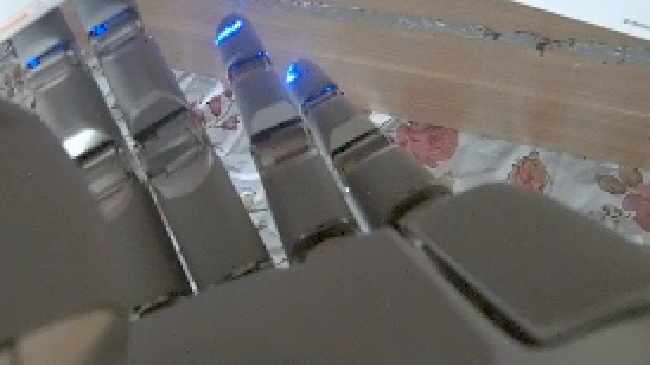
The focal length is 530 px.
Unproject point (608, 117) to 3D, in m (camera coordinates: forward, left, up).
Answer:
(0.396, -0.184, 0.042)

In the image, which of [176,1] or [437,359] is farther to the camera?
[176,1]

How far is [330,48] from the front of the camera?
1.276ft

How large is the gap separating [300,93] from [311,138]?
21mm

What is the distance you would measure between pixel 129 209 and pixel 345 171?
0.164 ft

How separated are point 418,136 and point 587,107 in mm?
195

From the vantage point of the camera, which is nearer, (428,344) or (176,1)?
(428,344)

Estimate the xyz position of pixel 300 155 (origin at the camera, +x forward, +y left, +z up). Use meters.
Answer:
(0.127, 0.007, 0.006)

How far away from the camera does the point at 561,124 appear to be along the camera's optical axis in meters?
0.441

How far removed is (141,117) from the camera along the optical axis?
4.86 inches

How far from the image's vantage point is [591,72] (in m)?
0.324

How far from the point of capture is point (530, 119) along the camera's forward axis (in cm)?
44.7

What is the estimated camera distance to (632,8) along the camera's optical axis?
0.210 m

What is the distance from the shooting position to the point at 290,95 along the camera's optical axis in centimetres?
14.9

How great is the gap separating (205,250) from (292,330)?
2.01 inches

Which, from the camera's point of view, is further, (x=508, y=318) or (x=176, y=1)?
(x=176, y=1)

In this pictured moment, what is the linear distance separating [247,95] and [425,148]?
1.411 feet

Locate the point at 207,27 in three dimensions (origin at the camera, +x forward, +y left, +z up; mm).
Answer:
(413, 96, 116)

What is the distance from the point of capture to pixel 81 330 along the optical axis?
0.141ft

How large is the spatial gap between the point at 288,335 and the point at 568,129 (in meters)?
0.432

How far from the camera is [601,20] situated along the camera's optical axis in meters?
0.224
